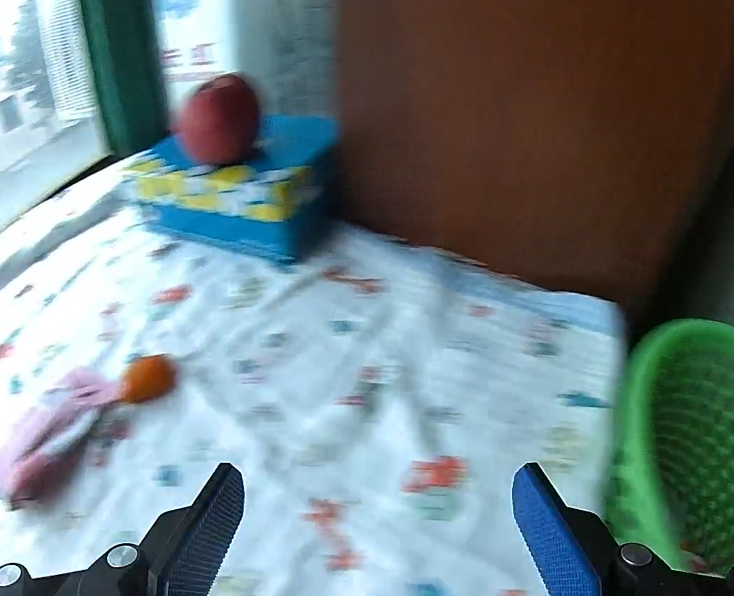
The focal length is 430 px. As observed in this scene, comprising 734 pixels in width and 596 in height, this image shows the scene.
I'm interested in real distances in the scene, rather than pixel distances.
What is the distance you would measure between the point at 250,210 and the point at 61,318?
0.23 metres

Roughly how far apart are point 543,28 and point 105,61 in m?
0.62

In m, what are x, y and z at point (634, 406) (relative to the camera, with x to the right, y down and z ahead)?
(0.159, 0.060, 0.217)

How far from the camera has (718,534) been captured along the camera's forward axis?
0.29 meters

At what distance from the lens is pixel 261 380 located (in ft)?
1.00

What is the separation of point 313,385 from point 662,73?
33.5 centimetres

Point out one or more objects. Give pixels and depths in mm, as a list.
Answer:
- red apple [221,117]: 347 mm
- white printed cloth [305,385]: 303 mm

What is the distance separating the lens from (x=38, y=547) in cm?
19.8

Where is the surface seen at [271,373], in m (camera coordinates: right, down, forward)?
(-0.070, 0.055, 0.311)

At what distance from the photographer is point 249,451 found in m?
0.26

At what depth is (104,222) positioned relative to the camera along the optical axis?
19.56 inches

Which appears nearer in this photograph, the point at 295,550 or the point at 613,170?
the point at 295,550

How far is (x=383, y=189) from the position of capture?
39.1cm

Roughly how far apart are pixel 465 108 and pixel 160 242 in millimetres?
345

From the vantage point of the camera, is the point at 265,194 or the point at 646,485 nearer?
the point at 646,485

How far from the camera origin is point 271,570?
20.6 cm

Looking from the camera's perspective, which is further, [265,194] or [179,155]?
[179,155]

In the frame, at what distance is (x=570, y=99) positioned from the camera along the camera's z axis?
0.26m
